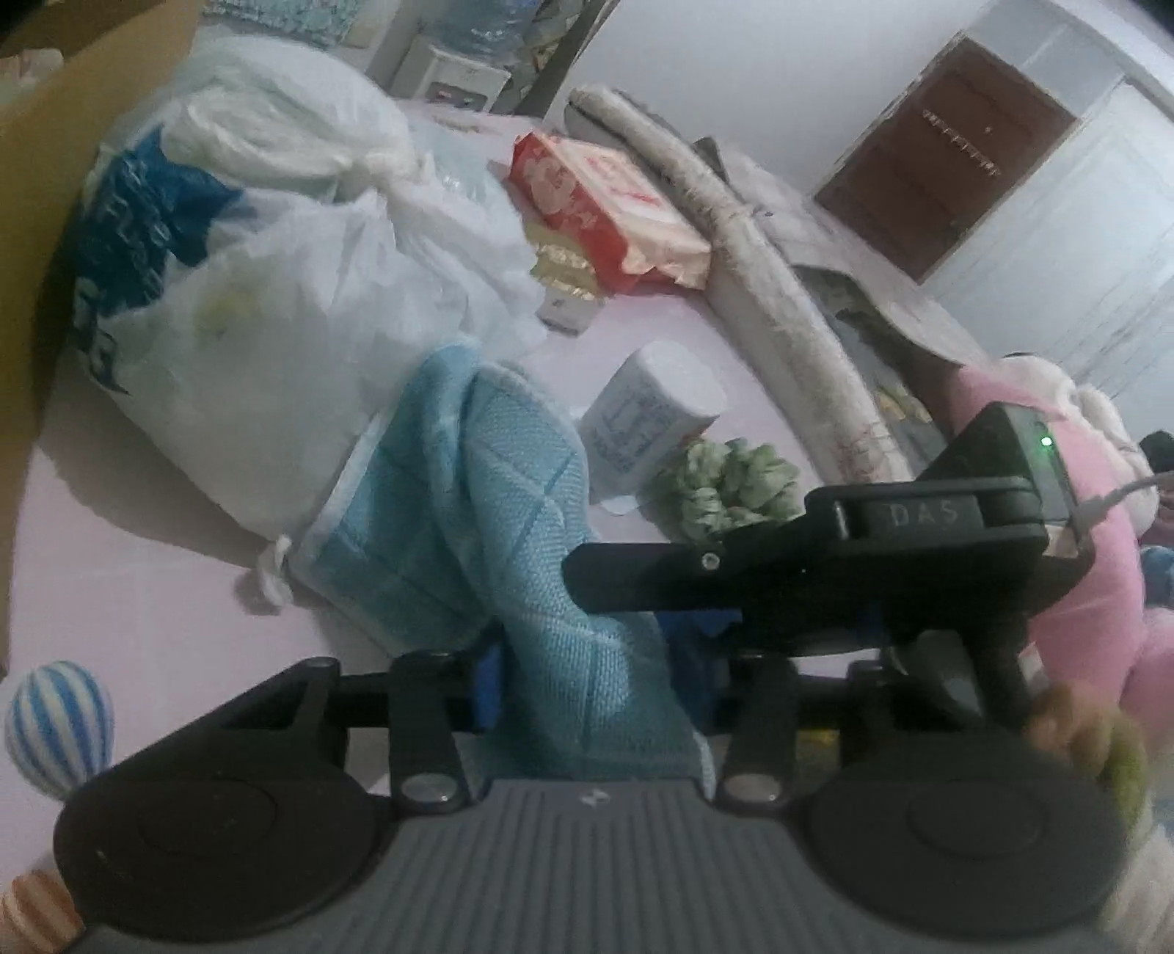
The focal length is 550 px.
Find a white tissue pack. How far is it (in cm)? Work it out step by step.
Location: (654, 419)
Edges: (604, 386), (674, 458)
Apparent size = √((674 - 604)² + (458 - 386)²) = 100 px
Physical size ≈ 4.3 cm
Depth = focal length · physical size / apparent size = 550 · 4.3 / 100 = 23.6 cm
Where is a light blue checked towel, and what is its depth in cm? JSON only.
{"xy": [500, 514], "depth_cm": 13.0}
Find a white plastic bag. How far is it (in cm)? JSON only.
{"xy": [243, 346], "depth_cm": 12.2}
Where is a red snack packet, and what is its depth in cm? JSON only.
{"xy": [595, 199], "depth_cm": 35.5}
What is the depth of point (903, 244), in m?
2.204
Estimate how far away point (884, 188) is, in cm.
218.3
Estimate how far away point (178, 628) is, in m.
0.129
